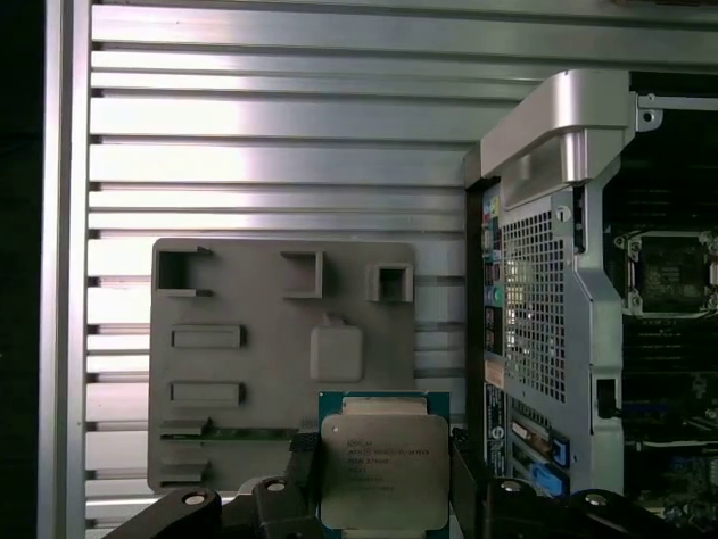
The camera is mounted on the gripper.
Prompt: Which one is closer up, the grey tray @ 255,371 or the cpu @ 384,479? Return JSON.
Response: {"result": "cpu"}

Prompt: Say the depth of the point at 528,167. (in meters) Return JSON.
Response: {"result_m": 0.287}

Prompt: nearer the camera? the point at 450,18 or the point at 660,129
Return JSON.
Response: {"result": "point at 660,129"}

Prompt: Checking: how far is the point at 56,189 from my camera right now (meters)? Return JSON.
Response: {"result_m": 0.371}

